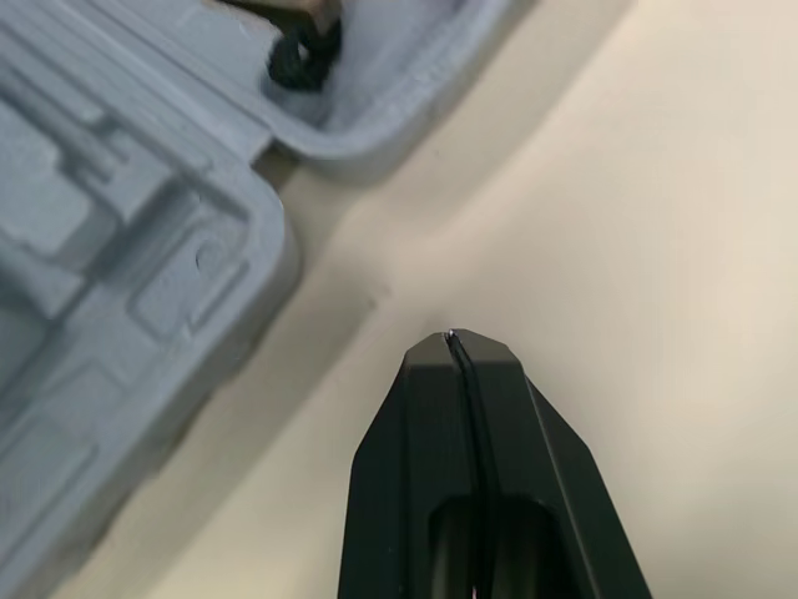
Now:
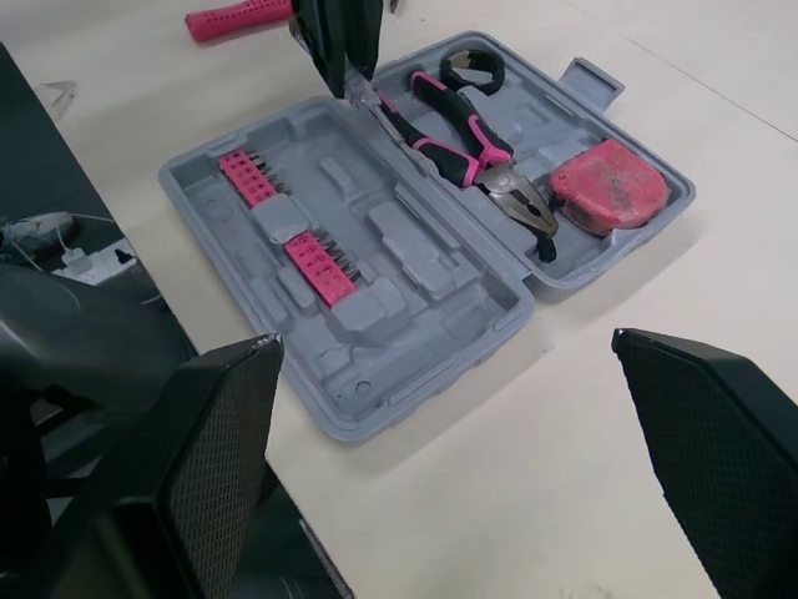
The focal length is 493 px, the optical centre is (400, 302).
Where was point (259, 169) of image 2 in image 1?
out of view
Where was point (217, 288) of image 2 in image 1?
out of view
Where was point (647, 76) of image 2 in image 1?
out of view
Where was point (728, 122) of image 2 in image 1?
out of view
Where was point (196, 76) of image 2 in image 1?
out of view
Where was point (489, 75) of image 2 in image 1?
out of view
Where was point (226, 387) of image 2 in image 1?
on the gripper
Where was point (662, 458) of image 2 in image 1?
on the gripper
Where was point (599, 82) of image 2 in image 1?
out of view
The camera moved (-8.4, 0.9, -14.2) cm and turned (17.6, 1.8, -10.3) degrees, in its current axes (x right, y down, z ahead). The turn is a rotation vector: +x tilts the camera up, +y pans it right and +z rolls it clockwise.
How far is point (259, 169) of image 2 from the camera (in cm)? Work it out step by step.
Same point in image 1: out of view, so can't triangulate
Estimated depth ≈ 29.9 cm
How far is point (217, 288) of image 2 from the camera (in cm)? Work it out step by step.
Same point in image 1: out of view, so can't triangulate
Estimated depth ≈ 27.0 cm
